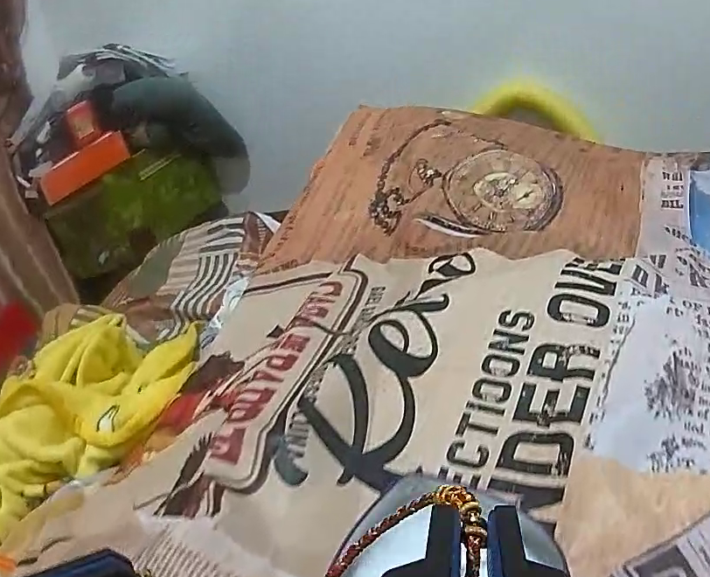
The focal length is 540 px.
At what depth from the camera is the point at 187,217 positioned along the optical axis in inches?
67.04

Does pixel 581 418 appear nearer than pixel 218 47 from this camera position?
Yes

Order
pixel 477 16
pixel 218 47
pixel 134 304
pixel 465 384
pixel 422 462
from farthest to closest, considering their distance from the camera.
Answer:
pixel 218 47 → pixel 477 16 → pixel 134 304 → pixel 465 384 → pixel 422 462

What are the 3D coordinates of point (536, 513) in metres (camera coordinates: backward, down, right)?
(-0.236, 0.109, 0.087)

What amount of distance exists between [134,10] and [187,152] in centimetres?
58.8

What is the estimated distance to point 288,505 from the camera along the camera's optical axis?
0.912ft

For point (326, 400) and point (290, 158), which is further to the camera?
point (290, 158)

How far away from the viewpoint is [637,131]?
1.216 m

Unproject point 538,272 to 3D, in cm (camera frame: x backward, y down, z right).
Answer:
(-37.9, -1.4, 13.2)

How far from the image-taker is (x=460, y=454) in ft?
0.924

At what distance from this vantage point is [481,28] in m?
1.251

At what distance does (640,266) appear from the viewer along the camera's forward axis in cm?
37.5

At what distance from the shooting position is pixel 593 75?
3.910ft

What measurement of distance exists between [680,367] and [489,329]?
12.5cm

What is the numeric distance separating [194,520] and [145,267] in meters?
1.032

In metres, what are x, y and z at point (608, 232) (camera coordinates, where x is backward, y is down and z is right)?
(-0.505, -0.065, 0.252)

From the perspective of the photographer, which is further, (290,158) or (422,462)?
(290,158)

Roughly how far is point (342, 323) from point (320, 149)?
1.283 metres

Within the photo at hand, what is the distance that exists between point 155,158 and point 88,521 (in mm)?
1429

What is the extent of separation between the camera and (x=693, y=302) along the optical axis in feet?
1.040

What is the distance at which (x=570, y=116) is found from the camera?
126.6 centimetres

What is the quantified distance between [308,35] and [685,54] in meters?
0.998

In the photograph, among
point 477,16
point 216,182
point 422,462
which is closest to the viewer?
point 422,462
